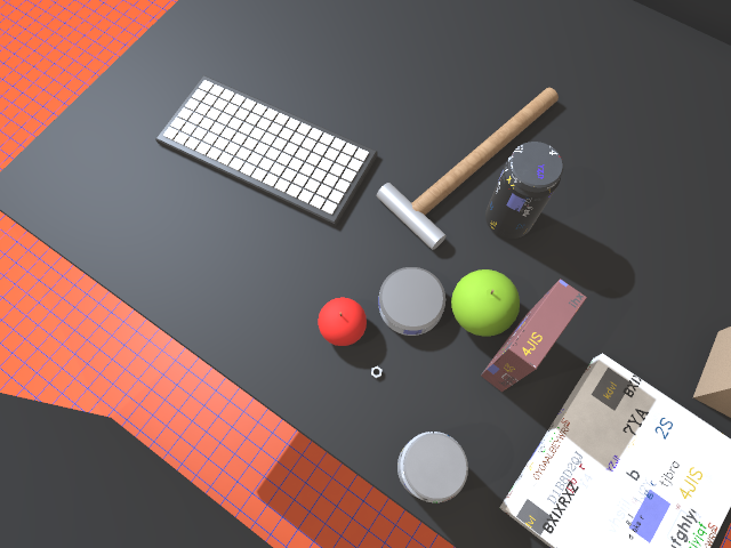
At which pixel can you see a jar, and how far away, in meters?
(523,188), 0.640 meters

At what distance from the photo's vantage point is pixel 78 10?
2.084m

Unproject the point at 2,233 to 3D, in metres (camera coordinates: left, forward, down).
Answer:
(1.160, 1.770, -0.130)

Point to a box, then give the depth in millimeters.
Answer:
(533,336), 556 millimeters

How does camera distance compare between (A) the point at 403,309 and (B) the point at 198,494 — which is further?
(B) the point at 198,494

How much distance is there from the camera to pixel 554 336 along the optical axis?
55.6 cm

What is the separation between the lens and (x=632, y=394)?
65.7 centimetres

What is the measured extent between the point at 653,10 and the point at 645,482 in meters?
0.733

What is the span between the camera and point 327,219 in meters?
0.764

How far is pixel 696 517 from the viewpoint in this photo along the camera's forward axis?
61.0 cm

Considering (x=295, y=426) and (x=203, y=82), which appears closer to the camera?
(x=295, y=426)

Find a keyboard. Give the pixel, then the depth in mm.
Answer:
(268, 150), 803 mm

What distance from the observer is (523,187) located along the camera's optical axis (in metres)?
0.638

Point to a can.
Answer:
[411,300]

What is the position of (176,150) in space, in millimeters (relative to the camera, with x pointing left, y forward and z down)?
(277, 810, -181)

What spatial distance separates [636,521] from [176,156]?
0.759 m

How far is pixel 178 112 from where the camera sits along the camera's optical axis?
82.7cm

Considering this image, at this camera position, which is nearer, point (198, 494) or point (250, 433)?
point (198, 494)

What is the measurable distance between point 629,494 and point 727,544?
3.707 ft

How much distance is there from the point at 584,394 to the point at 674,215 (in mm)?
306

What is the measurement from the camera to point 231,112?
32.38 inches
